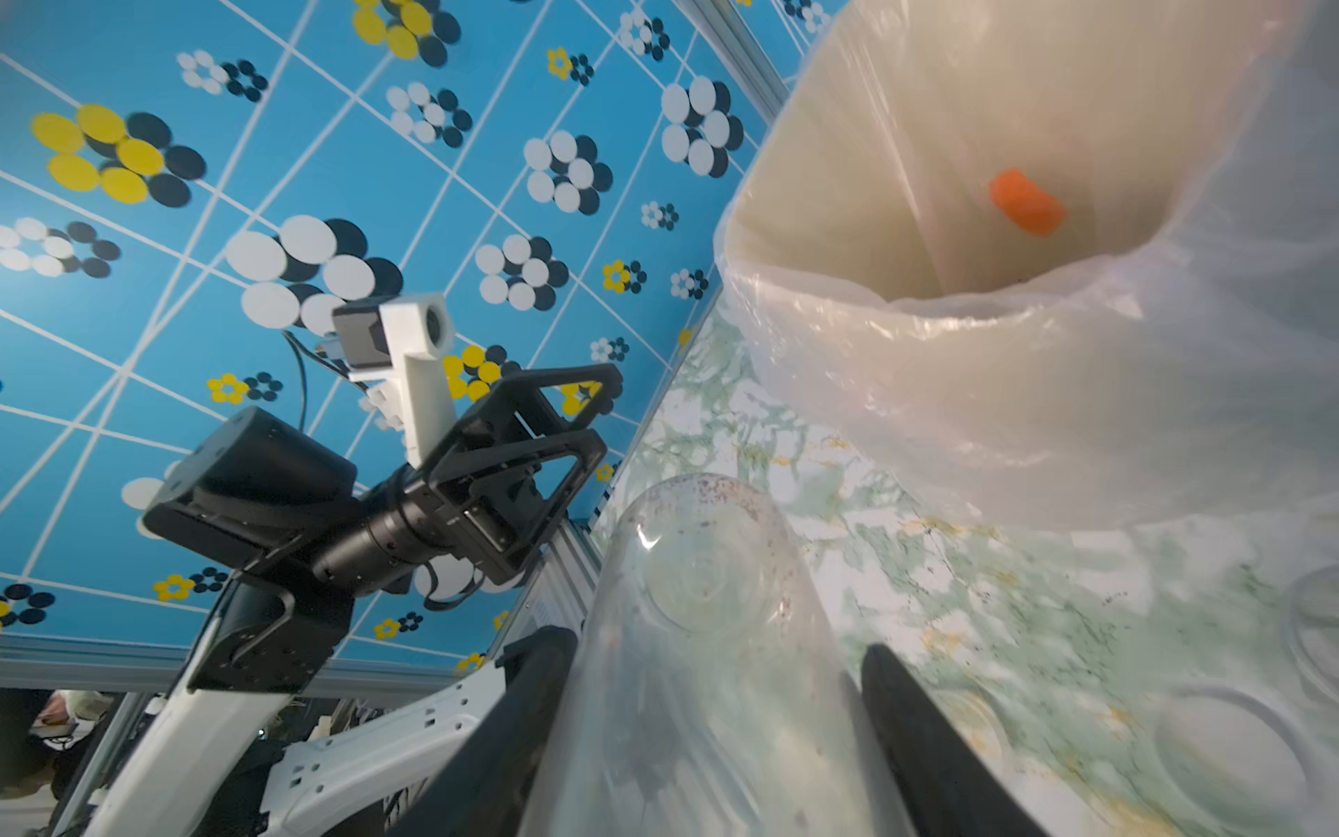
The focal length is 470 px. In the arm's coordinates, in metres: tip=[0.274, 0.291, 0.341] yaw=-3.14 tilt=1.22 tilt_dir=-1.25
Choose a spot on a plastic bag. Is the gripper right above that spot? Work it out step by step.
Plastic bag: pixel (1029, 231)
Spot straight below the gripper: (1039, 751)
Error right in the picture ≈ 0.117 m (measured parallel to the ground, though from here the point appears left of the landing spot)
Error up in the picture ≈ 0.270 m
Picture right, in the arm's axes = (cos(yaw), sin(yaw)) = (cos(-3.14), sin(-3.14)) = (-1.000, -0.002)
Picture up, in the arm's axes = (-sin(yaw), cos(yaw)) = (0.002, -1.000)
Move = error right · picture right + error up · picture up = 0.117 · (-1.000, -0.002) + 0.270 · (0.002, -1.000) = (-0.116, -0.270) m
Target = tip + move = (0.274, 0.291) + (-0.116, -0.270) = (0.158, 0.021) m
Length of the move = √((-0.116)² + (-0.270)²) = 0.294 m
Lined up (within 0.02 m)? 0.294 ≥ 0.02, so no
